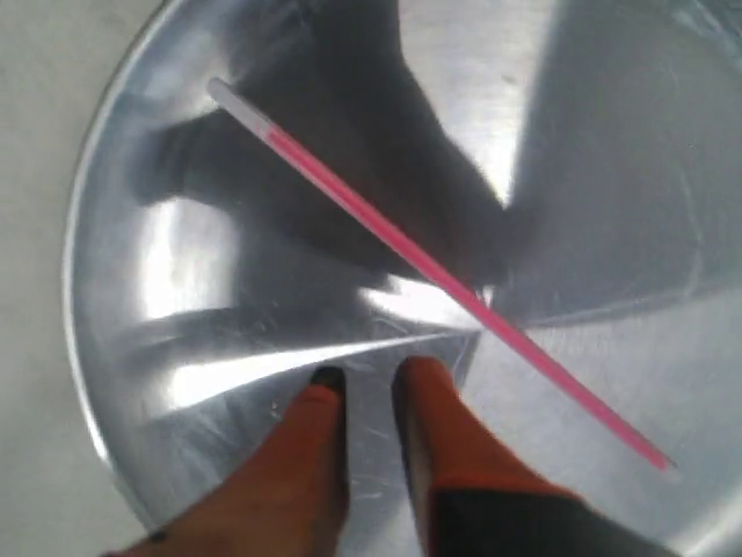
the plate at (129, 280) offset from fingertips: left 78 mm, then up 2 mm, then forward 70 mm
the stick offset from fingertips: right 18 mm, then up 8 mm, then forward 67 mm
